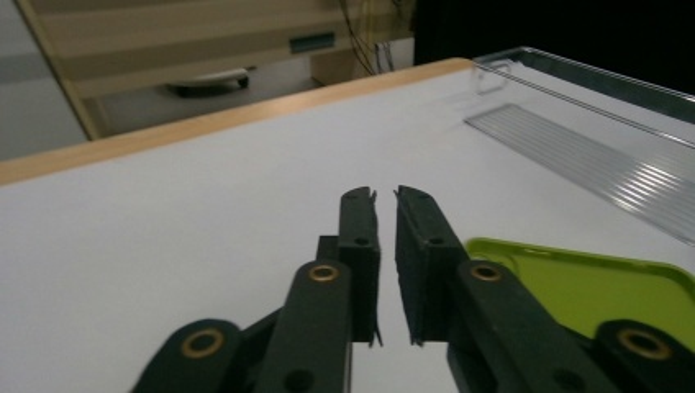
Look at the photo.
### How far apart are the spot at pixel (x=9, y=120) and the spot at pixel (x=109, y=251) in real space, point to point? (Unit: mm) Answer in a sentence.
The spot at pixel (x=109, y=251) lies at a distance from the spot at pixel (x=9, y=120) of about 1240 mm.

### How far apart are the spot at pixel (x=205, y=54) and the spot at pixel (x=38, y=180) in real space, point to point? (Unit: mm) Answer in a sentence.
The spot at pixel (x=38, y=180) lies at a distance from the spot at pixel (x=205, y=54) of about 1135 mm.

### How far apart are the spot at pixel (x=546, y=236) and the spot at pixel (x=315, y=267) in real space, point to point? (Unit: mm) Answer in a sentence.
The spot at pixel (x=315, y=267) lies at a distance from the spot at pixel (x=546, y=236) of about 267 mm.

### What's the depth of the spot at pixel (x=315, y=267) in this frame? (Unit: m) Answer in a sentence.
The spot at pixel (x=315, y=267) sits 0.069 m from the camera.

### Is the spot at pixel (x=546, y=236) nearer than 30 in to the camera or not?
yep

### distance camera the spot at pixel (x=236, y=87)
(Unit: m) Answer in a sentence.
From the lens, the spot at pixel (x=236, y=87) is about 2.052 m away.

